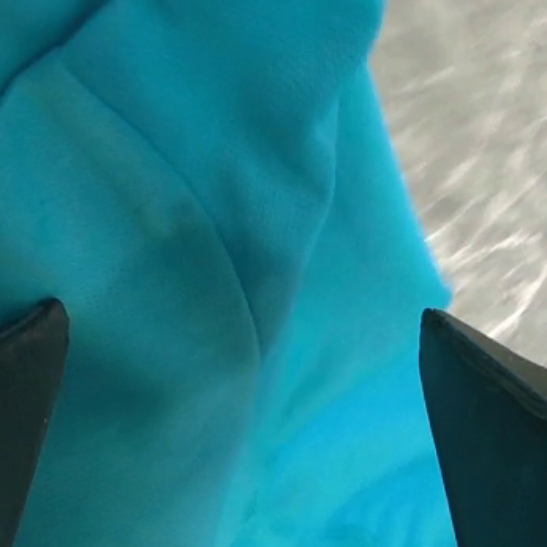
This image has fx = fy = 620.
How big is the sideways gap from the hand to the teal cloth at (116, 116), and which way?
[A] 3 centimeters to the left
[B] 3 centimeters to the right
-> [A]
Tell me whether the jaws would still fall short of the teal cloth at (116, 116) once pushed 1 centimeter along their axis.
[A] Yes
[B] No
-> [A]
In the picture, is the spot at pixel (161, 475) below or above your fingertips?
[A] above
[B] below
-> [B]
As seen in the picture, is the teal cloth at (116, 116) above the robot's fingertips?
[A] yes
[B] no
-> [A]
